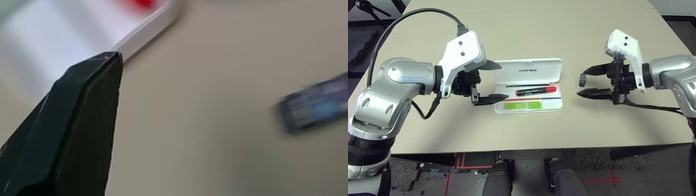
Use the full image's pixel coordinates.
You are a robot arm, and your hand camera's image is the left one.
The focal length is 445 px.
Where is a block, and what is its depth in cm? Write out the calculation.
Location: (323, 101)
Opposite edges: (318, 84), (333, 122)
Apparent size = √((333 − 318)² + (122 − 84)²) = 41 px
Actual size ≈ 1.8 cm
Distance = focal length × actual size / apparent size = 445 × 1.8 / 41 = 19.5 cm
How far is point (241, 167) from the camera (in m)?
0.197
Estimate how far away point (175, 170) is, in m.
0.199
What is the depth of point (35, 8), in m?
0.226
